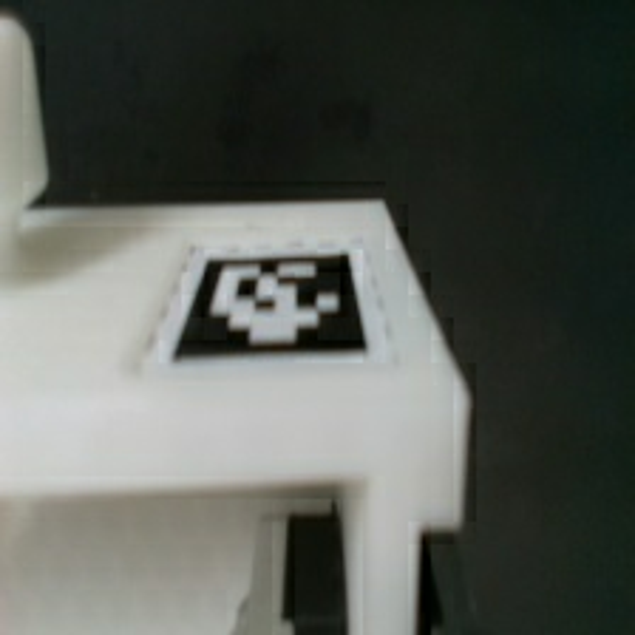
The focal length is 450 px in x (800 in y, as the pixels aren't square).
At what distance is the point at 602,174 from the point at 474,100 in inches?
1.67

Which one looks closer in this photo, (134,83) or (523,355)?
(134,83)

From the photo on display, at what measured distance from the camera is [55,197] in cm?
12.4

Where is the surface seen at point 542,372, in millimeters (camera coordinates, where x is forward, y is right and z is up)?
(146, 72, -11)

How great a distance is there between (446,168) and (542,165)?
0.029 m

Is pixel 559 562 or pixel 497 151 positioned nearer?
pixel 497 151

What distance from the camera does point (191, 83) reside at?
0.121 meters

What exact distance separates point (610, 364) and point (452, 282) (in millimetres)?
57

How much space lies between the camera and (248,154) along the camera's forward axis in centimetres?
12.6

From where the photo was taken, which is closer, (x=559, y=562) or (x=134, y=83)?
(x=134, y=83)

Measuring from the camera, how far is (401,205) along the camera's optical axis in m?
0.132

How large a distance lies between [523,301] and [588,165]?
0.029 m

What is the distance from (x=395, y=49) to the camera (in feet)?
0.404

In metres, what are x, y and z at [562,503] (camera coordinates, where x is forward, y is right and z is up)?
(0.156, 0.084, -0.037)

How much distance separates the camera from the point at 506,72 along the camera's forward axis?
127mm

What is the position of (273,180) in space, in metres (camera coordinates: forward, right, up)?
(0.128, -0.014, 0.021)

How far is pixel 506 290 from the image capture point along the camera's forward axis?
0.139 m

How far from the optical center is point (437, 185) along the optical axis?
5.17 inches

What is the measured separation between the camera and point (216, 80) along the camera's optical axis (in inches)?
4.78

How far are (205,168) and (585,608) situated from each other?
0.161 metres

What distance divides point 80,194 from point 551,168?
13.5 centimetres
